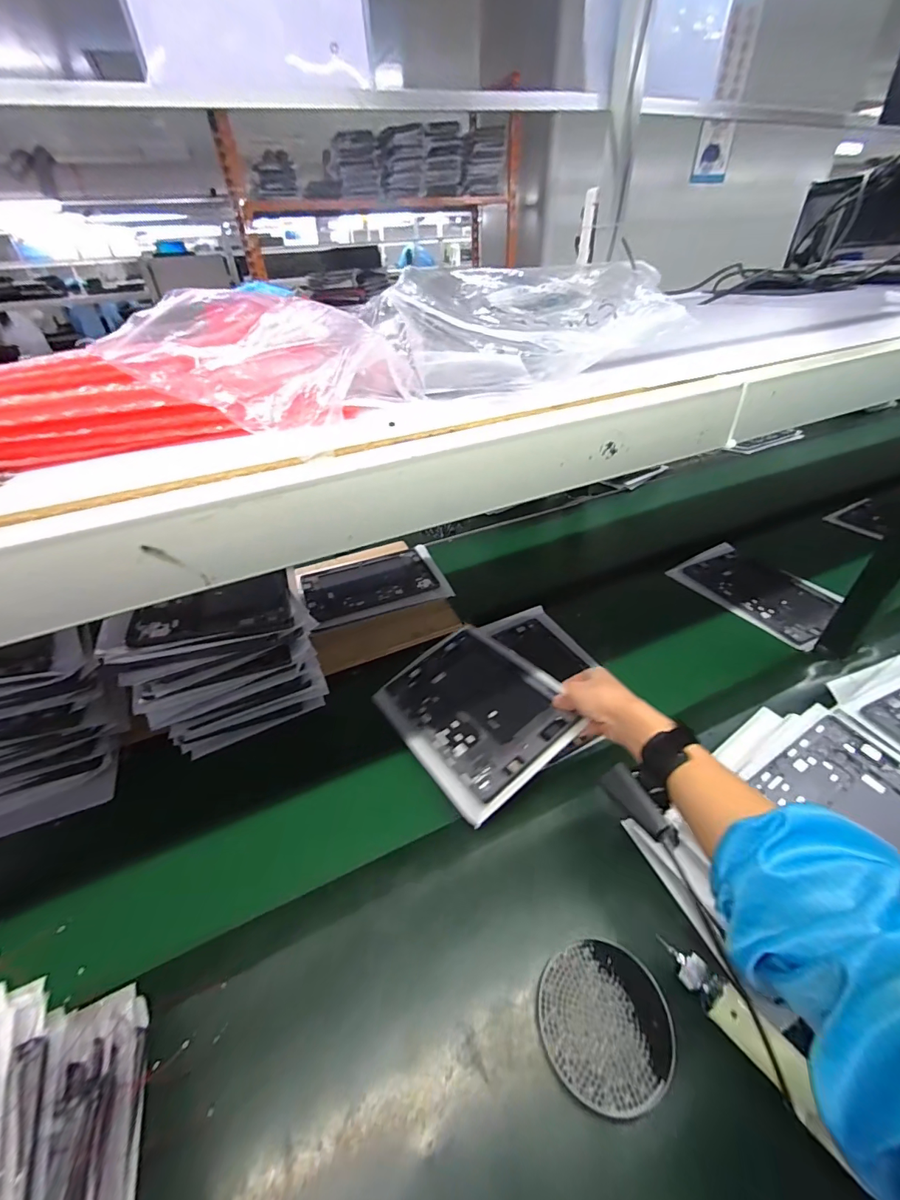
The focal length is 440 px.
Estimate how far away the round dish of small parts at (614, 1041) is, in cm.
39.8
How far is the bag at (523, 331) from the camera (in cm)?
33.5
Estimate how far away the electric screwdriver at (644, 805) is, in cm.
41.1
